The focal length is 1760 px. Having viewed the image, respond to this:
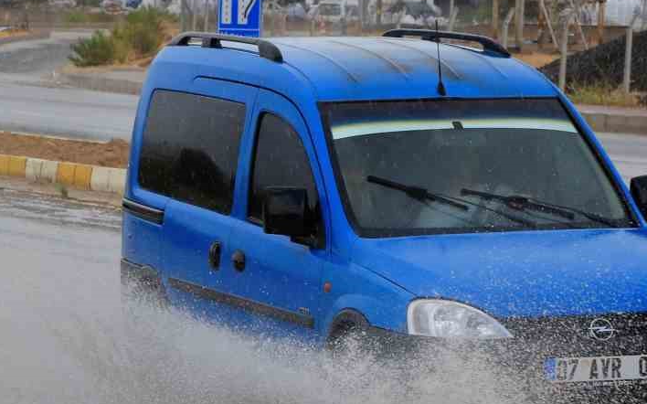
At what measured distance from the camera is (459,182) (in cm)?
752

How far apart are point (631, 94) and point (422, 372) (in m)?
25.2

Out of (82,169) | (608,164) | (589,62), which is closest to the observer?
(608,164)

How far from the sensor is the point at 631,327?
671cm

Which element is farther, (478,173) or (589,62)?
(589,62)

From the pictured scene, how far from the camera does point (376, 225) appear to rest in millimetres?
7256

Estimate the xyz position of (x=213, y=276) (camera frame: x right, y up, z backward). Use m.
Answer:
(-0.50, -0.34, -7.97)

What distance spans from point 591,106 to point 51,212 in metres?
16.5

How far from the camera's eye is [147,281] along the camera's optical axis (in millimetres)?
8636

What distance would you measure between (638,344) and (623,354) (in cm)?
8

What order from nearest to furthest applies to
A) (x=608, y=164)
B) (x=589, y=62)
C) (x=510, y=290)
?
1. (x=510, y=290)
2. (x=608, y=164)
3. (x=589, y=62)

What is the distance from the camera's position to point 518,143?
7739mm

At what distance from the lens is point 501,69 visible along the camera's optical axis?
8104 millimetres

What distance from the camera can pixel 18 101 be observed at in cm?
3159

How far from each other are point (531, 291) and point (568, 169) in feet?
4.05

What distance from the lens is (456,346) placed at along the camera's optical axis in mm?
6595

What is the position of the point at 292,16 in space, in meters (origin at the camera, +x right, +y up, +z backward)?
(-1.02, 6.19, -58.59)

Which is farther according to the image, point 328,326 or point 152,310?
point 152,310

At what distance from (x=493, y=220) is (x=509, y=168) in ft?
1.12

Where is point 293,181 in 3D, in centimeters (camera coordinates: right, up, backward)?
(-13, 9, -757)

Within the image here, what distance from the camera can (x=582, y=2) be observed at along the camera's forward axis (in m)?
40.8

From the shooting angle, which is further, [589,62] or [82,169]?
[589,62]

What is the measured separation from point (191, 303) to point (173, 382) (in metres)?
0.37
